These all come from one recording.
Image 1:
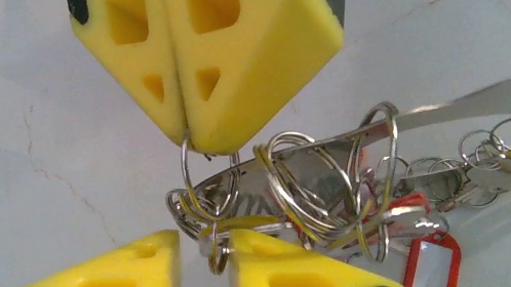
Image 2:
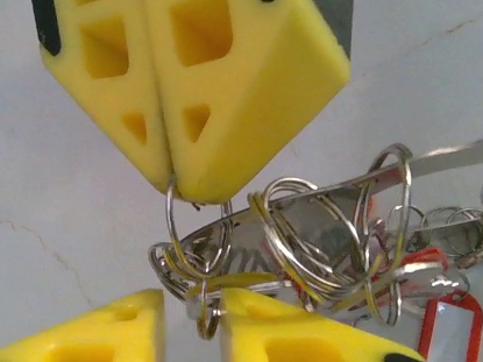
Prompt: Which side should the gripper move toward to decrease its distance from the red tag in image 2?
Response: Right.

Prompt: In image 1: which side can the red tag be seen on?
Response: Right.

